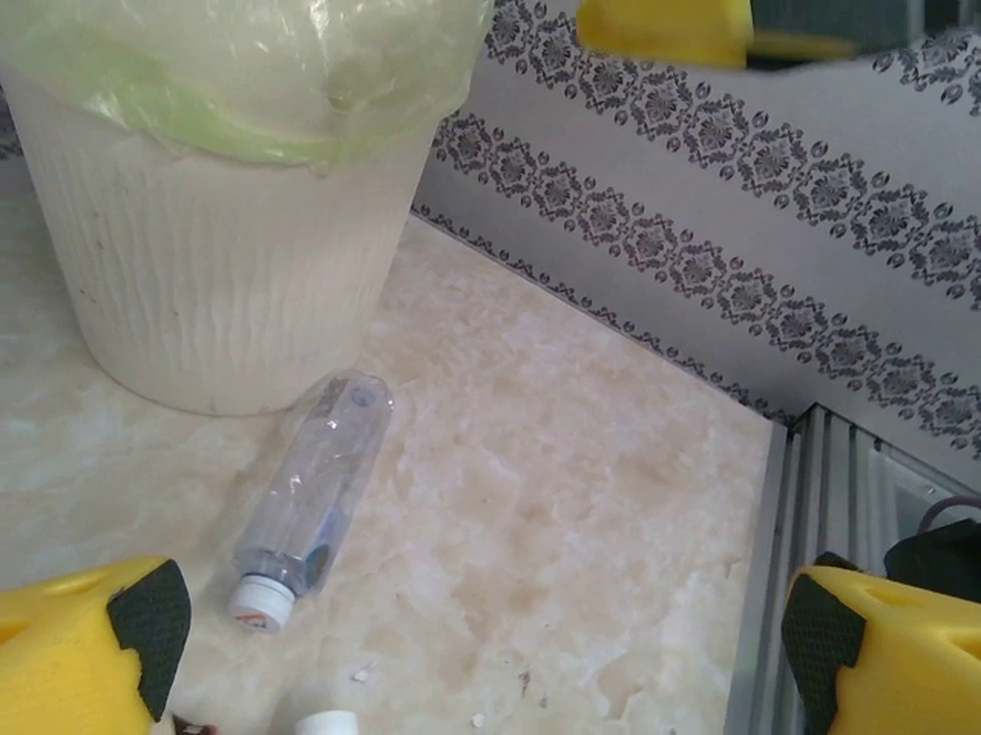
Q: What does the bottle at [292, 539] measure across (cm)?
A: Roughly 5.2 centimeters.
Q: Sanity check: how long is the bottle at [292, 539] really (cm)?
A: Roughly 18.2 centimeters.
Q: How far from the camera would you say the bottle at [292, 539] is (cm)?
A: Roughly 34.4 centimeters.
